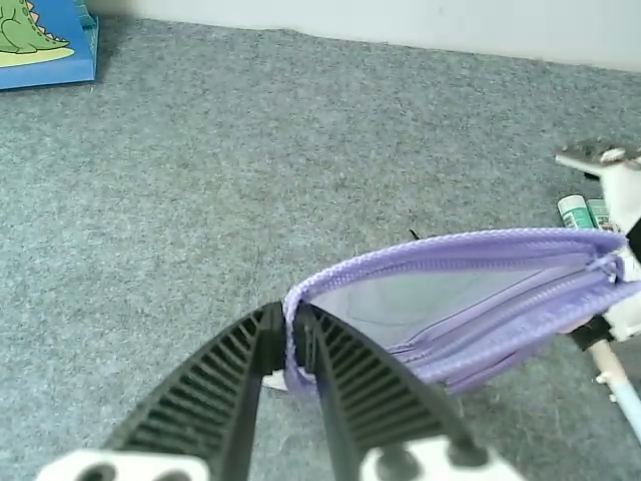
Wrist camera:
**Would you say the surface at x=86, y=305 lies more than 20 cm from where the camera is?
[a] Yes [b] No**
[a]

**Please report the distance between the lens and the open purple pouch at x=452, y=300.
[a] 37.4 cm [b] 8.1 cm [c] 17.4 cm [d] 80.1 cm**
[c]

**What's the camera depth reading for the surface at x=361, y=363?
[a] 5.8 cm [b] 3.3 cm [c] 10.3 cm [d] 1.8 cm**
[c]

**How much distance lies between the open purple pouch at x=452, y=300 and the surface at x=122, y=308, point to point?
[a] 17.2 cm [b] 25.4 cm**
[b]

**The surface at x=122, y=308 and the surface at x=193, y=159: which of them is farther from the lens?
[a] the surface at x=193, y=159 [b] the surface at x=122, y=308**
[a]

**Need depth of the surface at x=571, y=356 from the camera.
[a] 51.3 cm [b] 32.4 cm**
[b]

